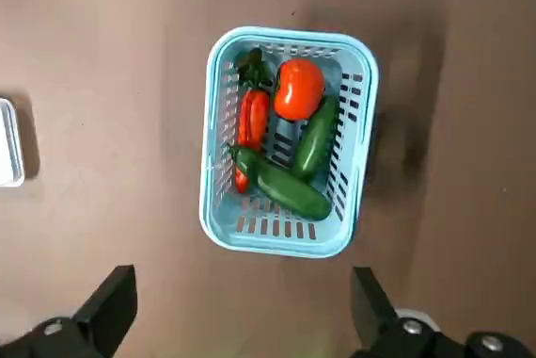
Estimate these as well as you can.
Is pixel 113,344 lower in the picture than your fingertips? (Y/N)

Y

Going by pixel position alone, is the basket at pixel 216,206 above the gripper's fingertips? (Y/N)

Y

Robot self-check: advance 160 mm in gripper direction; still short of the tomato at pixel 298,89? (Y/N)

Y

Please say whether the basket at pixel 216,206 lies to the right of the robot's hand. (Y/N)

N

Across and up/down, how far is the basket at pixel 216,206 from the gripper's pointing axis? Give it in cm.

left by 6.0 cm, down by 7.3 cm

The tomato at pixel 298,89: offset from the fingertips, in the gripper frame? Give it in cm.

right by 5.1 cm, up by 8.6 cm, forward by 35.1 cm

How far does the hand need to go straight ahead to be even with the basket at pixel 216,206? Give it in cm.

about 33.4 cm

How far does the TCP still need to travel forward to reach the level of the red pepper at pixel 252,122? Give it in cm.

about 39.8 cm

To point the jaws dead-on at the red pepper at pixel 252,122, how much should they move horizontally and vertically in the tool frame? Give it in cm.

left by 1.4 cm, up by 3.7 cm

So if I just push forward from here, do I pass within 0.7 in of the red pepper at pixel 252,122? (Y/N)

N

